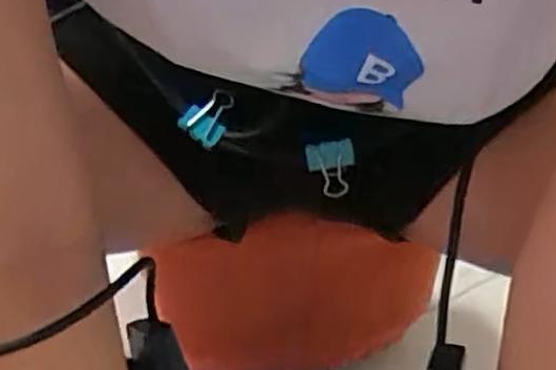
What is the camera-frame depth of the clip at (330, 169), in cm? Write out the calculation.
Opposite edges: (333, 139), (333, 198)
Actual size across the view ≈ 3.2 cm
Size in the image = 198 - 139 = 59 px
Focal length ≈ 750 px
Depth = focal length * actual size / size in the image = 750 * 3.2 / 59 = 40.7 cm
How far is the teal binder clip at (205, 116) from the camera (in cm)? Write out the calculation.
Opposite edges: (229, 93), (191, 138)
Actual size across the view ≈ 3.4 cm
Size in the image = sqrt((229 - 191)^2 + (138 - 93)^2) = 59 px
Depth = focal length * actual size / size in the image = 750 * 3.4 / 59 = 43.2 cm
